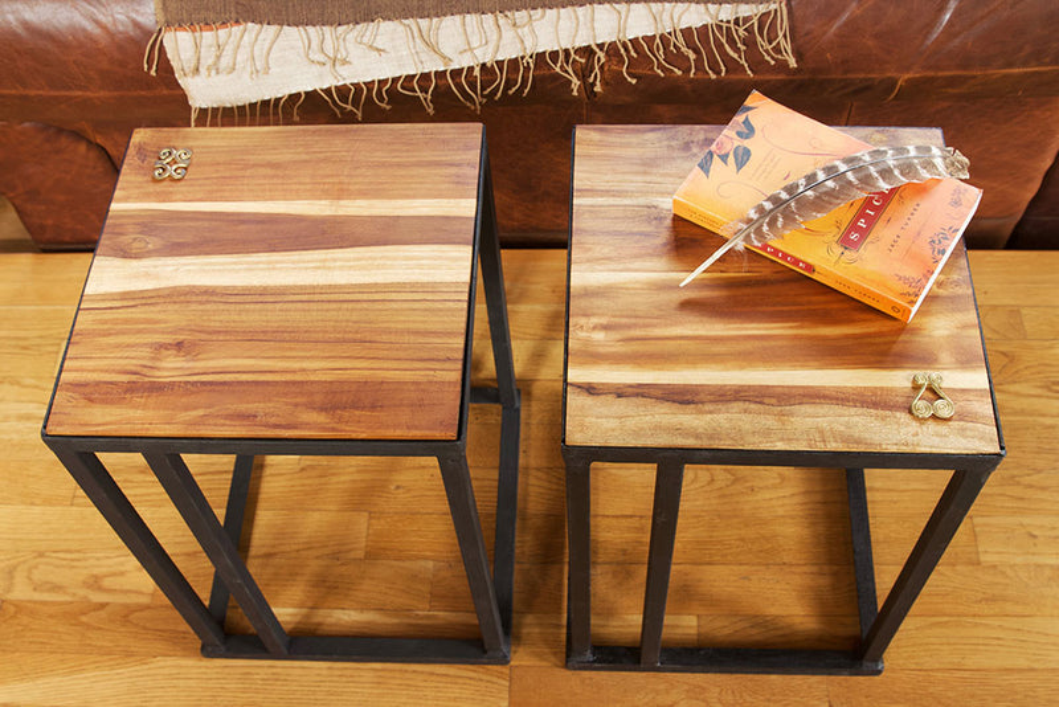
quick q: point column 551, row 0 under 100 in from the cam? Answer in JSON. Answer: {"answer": true}
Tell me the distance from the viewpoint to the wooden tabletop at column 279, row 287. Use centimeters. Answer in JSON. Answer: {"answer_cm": 116.5}
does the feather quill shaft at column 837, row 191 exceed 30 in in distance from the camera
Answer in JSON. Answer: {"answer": true}
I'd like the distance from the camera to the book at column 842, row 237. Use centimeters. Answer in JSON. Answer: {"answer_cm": 115.2}
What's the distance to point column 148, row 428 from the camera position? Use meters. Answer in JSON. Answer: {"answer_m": 1.093}
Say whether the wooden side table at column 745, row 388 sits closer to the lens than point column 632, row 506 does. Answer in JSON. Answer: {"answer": true}
